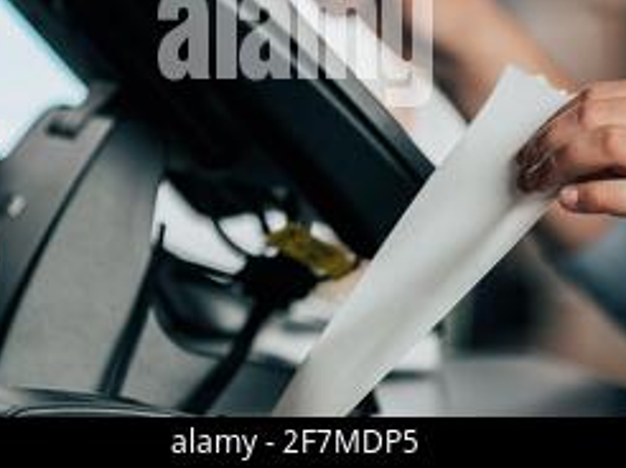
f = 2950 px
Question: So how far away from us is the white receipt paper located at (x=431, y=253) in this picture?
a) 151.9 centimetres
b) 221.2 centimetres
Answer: a

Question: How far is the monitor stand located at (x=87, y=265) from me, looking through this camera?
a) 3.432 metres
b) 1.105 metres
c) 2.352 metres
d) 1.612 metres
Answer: d

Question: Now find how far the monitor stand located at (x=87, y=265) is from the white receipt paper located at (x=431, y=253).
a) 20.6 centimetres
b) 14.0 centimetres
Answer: a

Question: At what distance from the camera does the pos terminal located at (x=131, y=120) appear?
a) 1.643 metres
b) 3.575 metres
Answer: a

